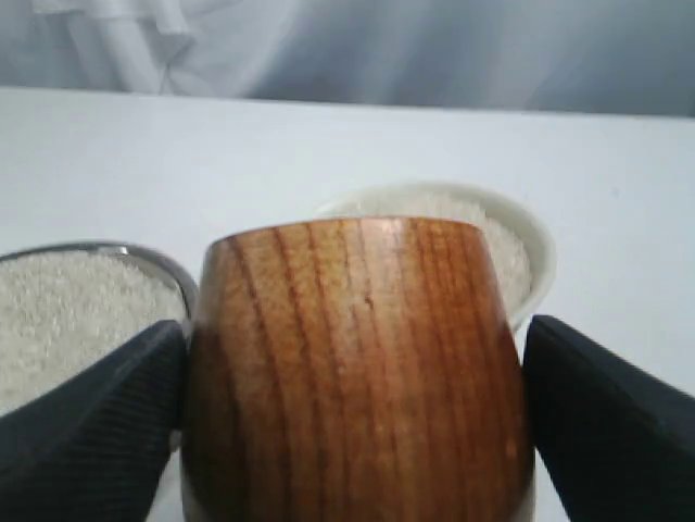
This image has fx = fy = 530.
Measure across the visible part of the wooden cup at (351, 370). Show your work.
Real size: about 6.2 cm
Edge pixels: (189, 370), (519, 370)
Apparent size = 519 - 189 = 330 px
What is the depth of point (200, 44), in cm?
82.3
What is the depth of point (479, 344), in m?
0.095
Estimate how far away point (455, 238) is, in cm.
10.1
